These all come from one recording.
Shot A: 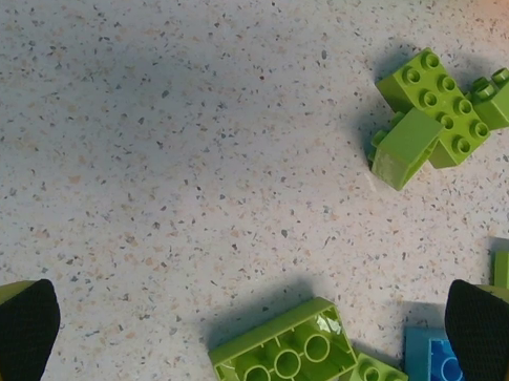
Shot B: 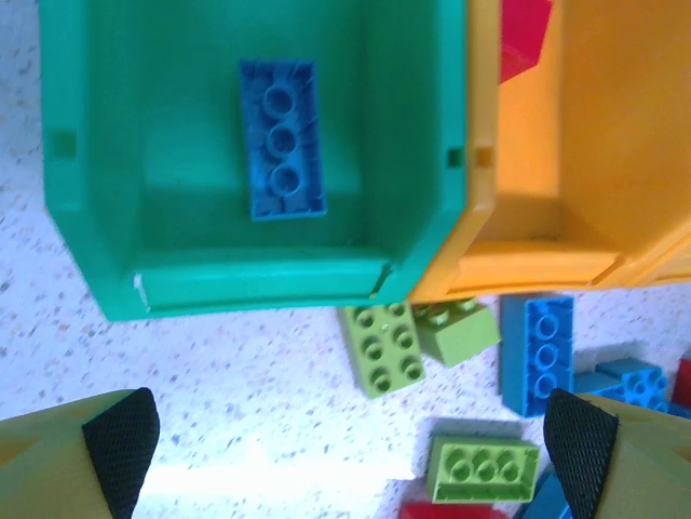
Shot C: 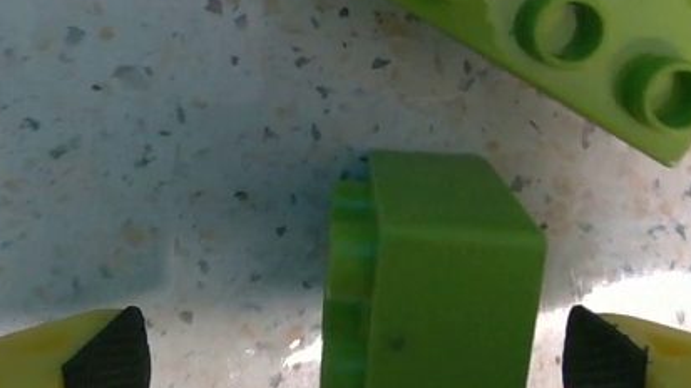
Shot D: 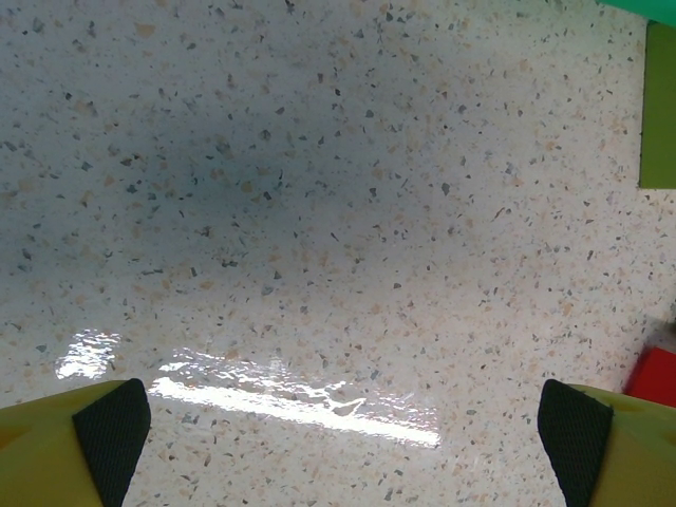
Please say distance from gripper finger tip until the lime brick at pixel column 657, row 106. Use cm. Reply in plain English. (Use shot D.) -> The gap from the gripper tips to the lime brick at pixel column 657, row 106 is around 16.8 cm.
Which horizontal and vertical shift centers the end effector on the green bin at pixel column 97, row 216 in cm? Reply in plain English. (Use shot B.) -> Centering the claw on the green bin at pixel column 97, row 216 means moving it 7.1 cm left and 3.1 cm up.
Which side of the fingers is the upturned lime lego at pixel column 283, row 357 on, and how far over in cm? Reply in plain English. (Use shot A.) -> Lining my fingers up with the upturned lime lego at pixel column 283, row 357 takes a sideways move of 1.6 cm right.
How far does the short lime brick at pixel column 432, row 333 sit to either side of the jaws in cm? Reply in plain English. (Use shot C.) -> The left-right offset of the short lime brick at pixel column 432, row 333 with respect to the end effector is 0.9 cm right.
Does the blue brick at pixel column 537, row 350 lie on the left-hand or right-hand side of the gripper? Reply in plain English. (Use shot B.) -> In the photo, the blue brick at pixel column 537, row 350 is found to the right of the gripper.
